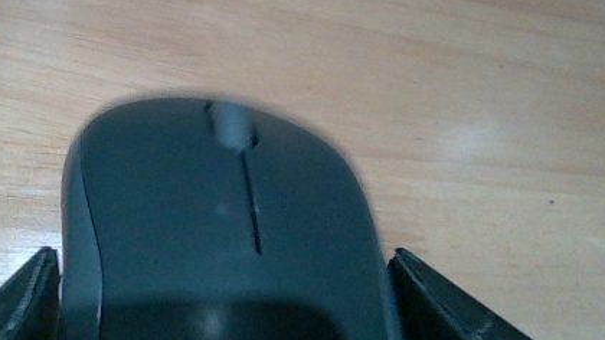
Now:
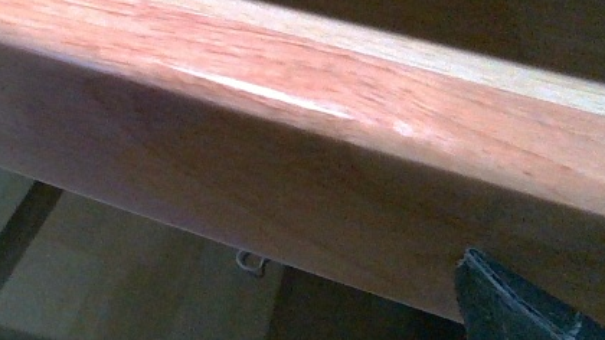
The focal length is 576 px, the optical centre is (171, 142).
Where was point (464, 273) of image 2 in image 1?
on the gripper
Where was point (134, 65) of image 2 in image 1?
out of view
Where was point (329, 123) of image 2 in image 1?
out of view
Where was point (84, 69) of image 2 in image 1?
out of view
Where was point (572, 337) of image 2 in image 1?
on the gripper
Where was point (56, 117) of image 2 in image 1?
out of view
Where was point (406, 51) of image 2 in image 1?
out of view
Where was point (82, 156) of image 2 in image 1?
out of view
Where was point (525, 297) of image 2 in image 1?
on the gripper
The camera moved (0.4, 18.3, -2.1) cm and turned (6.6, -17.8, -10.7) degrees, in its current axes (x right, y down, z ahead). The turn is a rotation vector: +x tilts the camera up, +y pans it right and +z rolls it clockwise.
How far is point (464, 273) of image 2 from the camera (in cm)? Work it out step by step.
Same point in image 1: it moves with the camera, so can't triangulate
Depth ≈ 9.8 cm
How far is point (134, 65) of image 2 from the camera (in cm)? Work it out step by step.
Same point in image 1: out of view, so can't triangulate
Depth ≈ 9.8 cm
